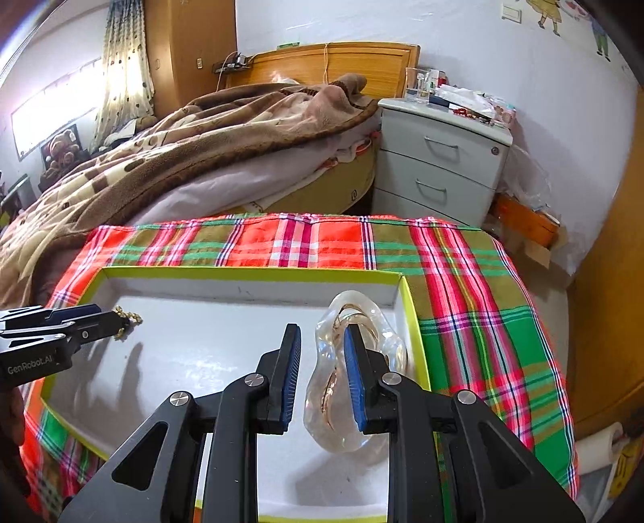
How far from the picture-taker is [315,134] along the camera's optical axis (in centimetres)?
50.9

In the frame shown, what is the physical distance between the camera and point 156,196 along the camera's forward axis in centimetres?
38.3

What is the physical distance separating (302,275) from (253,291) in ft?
0.13

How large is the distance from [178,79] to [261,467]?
204.5 centimetres

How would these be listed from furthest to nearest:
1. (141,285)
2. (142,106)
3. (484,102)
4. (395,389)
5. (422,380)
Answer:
1. (142,106)
2. (484,102)
3. (141,285)
4. (422,380)
5. (395,389)

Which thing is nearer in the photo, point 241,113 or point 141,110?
point 241,113

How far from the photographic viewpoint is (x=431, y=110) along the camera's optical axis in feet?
1.75

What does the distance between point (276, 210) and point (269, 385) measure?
0.53 metres

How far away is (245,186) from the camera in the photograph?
469 mm

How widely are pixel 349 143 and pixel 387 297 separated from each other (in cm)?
63.9

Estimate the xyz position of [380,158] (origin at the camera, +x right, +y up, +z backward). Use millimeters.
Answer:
(193, 355, -717)

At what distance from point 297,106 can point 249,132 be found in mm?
413

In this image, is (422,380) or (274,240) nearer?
(422,380)

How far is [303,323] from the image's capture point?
17.2 centimetres

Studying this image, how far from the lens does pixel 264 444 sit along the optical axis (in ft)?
0.37

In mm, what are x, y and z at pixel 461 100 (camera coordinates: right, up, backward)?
(464, 559, -572)

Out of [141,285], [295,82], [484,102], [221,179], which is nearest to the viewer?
[141,285]

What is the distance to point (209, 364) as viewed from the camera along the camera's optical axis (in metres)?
0.15

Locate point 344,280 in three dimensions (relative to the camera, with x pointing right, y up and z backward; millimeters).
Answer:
(17, -7, -169)

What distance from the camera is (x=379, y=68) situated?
80.3 centimetres

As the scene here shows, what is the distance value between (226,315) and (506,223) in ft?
3.17

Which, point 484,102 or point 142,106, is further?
point 142,106

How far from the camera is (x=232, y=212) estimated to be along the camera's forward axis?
49.5 centimetres
